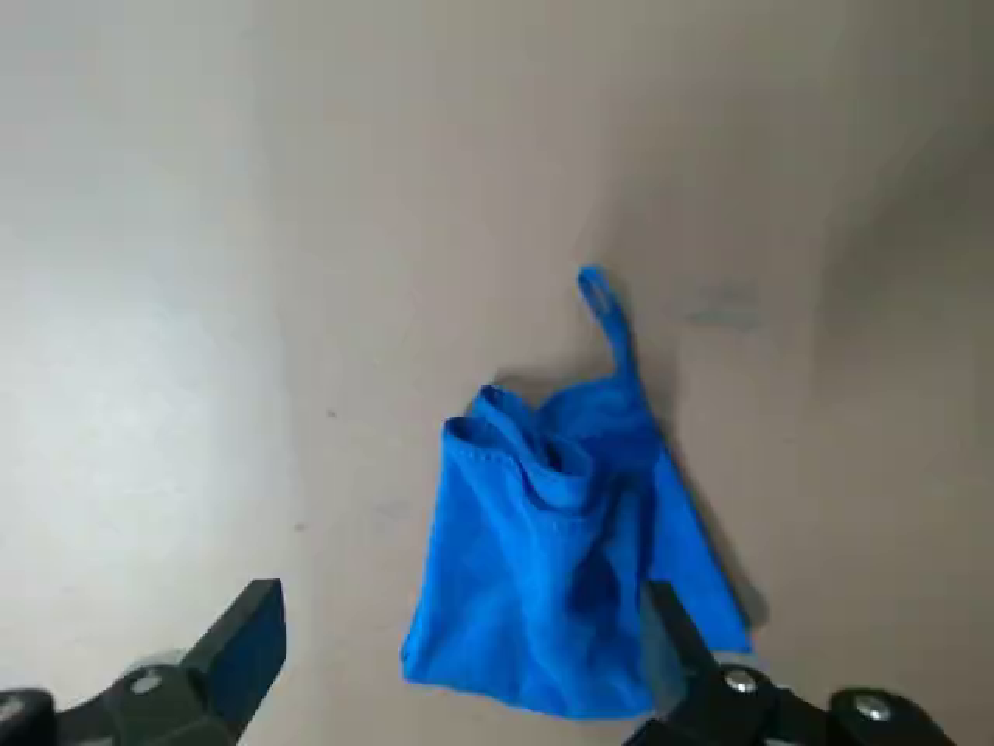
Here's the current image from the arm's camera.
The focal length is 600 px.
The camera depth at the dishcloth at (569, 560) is 251 millimeters.
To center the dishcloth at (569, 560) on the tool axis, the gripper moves 38 millimeters right and 34 millimeters down.
